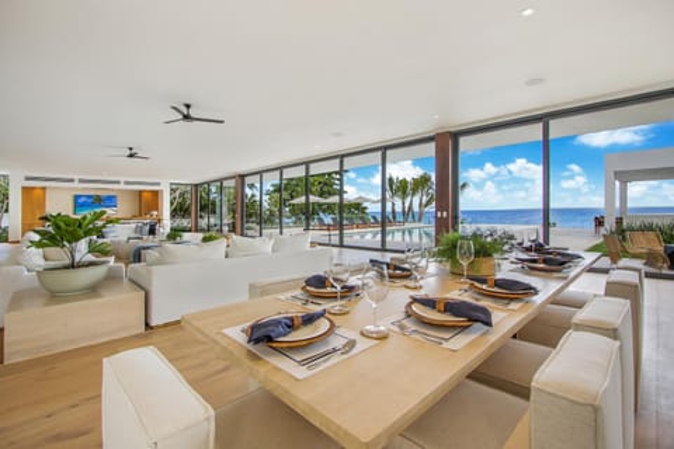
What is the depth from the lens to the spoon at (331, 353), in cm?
86.7
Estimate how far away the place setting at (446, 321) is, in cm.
102.1
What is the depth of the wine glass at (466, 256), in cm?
157.7
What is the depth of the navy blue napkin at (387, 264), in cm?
174.4
